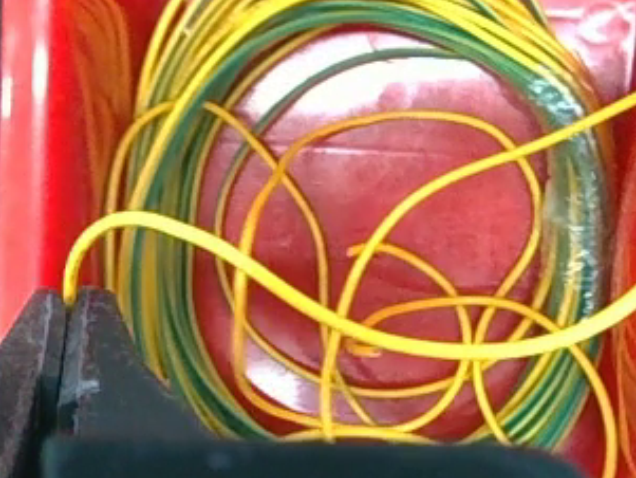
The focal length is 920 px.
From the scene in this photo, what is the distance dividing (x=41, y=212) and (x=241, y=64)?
7.1 cm

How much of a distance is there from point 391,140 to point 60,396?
0.129 meters

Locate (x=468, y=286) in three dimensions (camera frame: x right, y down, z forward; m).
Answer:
(0.032, 0.010, 0.217)

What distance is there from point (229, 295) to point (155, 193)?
0.124 ft

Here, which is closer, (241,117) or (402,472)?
(402,472)

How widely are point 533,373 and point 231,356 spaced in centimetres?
6.7

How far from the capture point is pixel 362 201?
0.712 feet

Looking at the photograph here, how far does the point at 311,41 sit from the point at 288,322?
0.066 m

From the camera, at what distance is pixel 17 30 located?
0.144 metres

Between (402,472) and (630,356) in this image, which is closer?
(402,472)

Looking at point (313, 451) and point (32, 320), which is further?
point (32, 320)

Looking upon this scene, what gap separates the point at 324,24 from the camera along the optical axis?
0.202m

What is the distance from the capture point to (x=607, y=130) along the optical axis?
0.201m

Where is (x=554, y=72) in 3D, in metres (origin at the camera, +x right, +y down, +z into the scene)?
(0.046, -0.034, 0.198)

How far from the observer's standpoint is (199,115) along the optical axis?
0.200 metres

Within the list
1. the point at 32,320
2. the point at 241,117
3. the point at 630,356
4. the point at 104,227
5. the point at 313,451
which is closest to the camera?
the point at 313,451

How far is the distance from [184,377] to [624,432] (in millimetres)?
89

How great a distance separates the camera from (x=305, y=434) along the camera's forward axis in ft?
0.719

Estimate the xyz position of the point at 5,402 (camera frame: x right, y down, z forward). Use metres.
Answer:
(-0.032, 0.017, 0.090)

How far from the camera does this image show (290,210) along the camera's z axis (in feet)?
0.718

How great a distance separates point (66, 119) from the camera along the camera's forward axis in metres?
0.152

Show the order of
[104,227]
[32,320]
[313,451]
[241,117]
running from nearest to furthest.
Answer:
[313,451], [32,320], [104,227], [241,117]

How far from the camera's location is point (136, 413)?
0.089 meters
